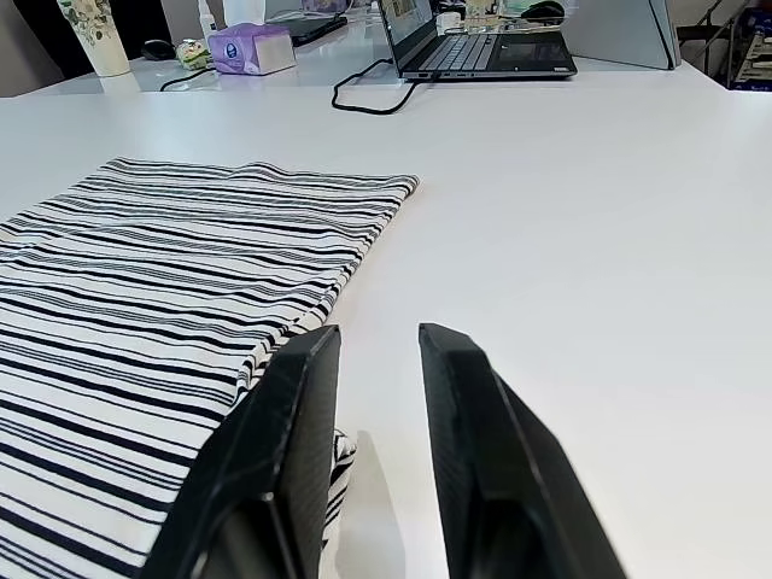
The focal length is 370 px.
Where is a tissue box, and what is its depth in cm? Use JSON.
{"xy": [253, 47], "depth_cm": 62.0}
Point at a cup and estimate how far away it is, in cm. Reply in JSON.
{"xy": [97, 30], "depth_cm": 68.1}
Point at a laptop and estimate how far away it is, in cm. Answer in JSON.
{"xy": [484, 42], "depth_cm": 66.6}
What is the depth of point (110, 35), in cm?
70.3
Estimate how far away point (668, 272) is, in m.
0.22
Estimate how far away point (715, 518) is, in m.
0.12
